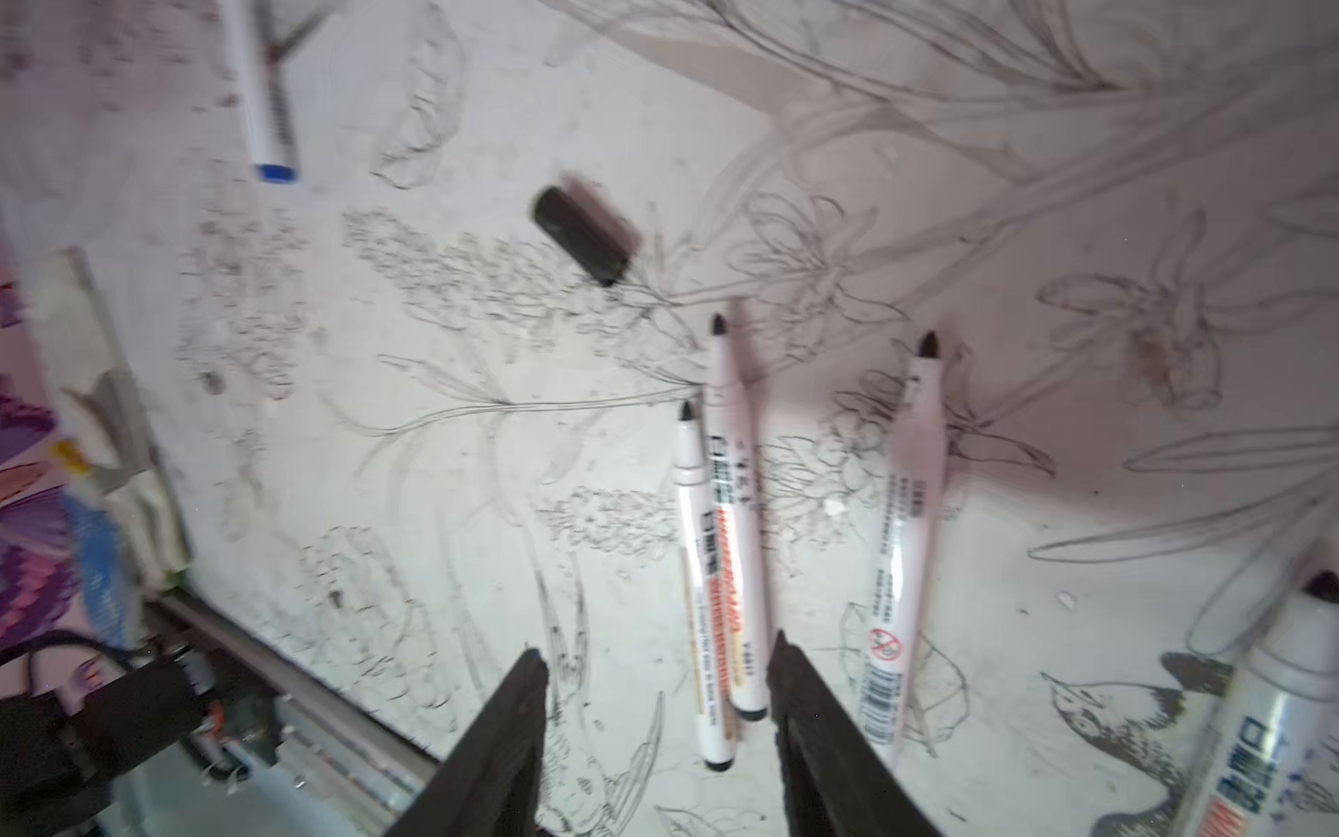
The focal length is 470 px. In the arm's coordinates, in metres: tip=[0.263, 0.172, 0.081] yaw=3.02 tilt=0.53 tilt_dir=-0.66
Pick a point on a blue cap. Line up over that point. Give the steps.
Blue cap: pixel (272, 172)
Spot straight below the gripper: (739, 542)
Offset right in the image ≈ -0.223 m
Offset up in the image ≈ 0.123 m
Image right, in the arm's axes = (cos(yaw), sin(yaw)) = (cos(3.02), sin(3.02)) = (-0.993, 0.121)
Image up, in the arm's axes = (-sin(yaw), cos(yaw)) = (-0.121, -0.993)
Move = offset right × image right + offset up × image up = -0.223 × (-0.993, 0.121) + 0.123 × (-0.121, -0.993) = (0.207, -0.149) m
Target = tip + move = (0.263, 0.172) + (0.207, -0.149) = (0.470, 0.023) m
Distance to move = √(0.207² + (-0.149)²) = 0.255 m
Lined up before moving (within 0.02 m)? 0.255 ≥ 0.02, so no
